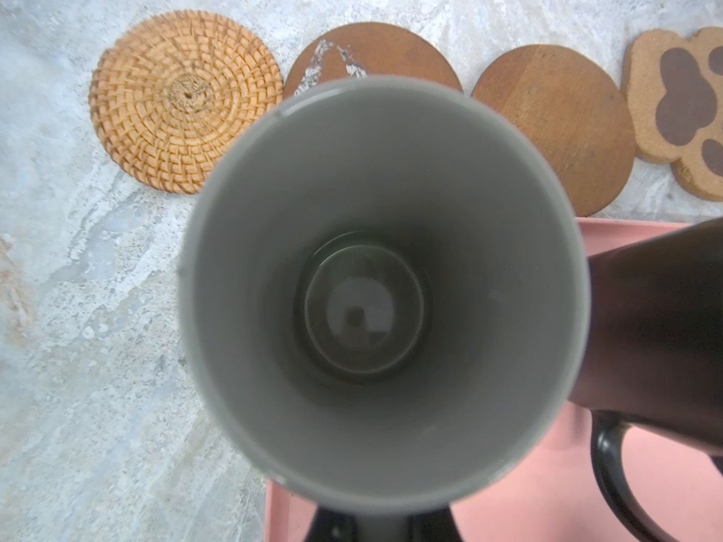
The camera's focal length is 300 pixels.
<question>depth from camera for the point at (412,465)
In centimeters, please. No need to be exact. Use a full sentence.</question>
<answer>From where the picture was taken, the point at (412,465) is about 6 cm away.</answer>
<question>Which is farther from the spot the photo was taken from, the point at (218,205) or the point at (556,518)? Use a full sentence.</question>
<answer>Between the point at (218,205) and the point at (556,518), the one lying at greater depth is the point at (556,518).</answer>
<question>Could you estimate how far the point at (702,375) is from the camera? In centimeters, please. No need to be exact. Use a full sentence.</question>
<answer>Measured from the camera, the point at (702,375) is 8 cm away.</answer>
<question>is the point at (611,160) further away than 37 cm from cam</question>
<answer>no</answer>
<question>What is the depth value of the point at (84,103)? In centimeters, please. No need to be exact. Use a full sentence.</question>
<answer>The camera is separated from the point at (84,103) by 19 cm.</answer>
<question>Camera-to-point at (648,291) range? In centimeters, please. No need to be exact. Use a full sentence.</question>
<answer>The point at (648,291) appears at a camera distance of 10 cm.</answer>
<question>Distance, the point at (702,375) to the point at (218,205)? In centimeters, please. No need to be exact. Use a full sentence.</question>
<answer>Between the point at (702,375) and the point at (218,205), the distance is 14 cm.</answer>
